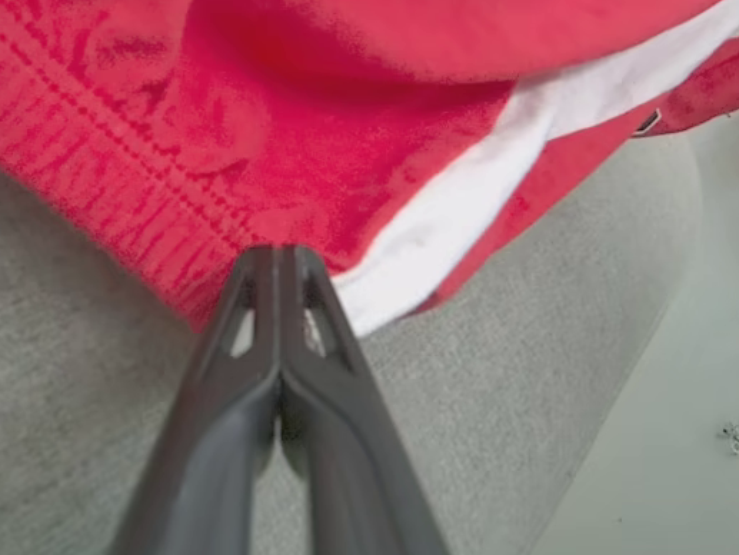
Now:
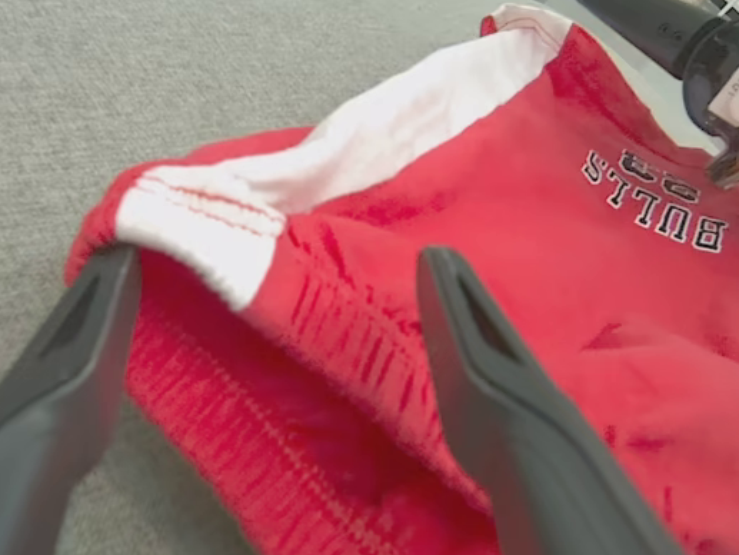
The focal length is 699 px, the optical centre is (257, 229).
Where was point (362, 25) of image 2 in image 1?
out of view
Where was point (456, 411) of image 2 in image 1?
on the gripper
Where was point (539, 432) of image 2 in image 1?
on the gripper
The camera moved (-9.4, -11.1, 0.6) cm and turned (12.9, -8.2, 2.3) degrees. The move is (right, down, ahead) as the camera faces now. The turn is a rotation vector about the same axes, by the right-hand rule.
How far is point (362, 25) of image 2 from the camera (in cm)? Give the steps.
In image 1: out of view, so can't triangulate
Depth by eye ≈ 30.8 cm
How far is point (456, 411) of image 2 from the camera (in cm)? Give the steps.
In image 1: it moves with the camera, so can't triangulate
Depth by eye ≈ 8.5 cm
